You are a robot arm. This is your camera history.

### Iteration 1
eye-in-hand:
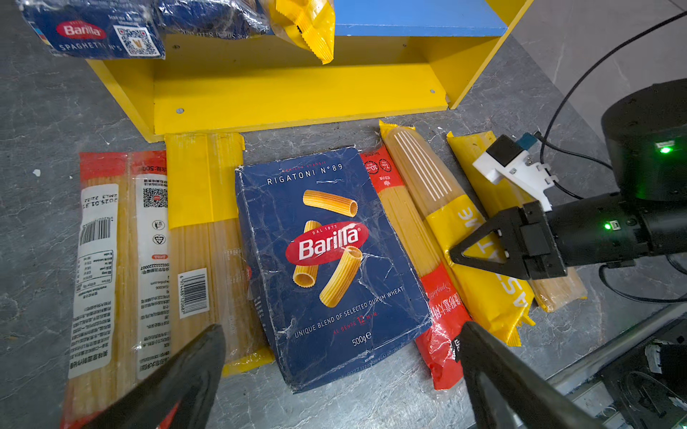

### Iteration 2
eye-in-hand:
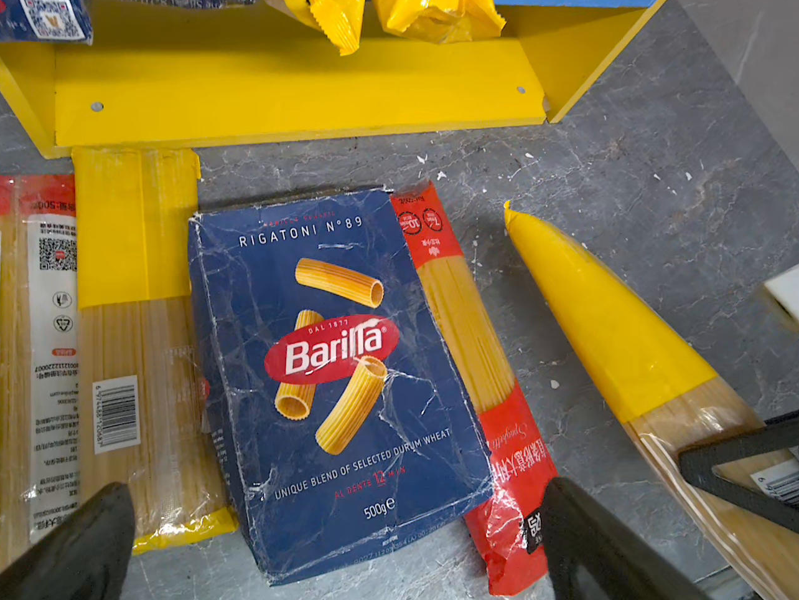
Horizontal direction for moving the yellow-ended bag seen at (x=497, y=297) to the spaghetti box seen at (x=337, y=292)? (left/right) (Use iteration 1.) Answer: left
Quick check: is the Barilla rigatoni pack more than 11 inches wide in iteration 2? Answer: Nope.
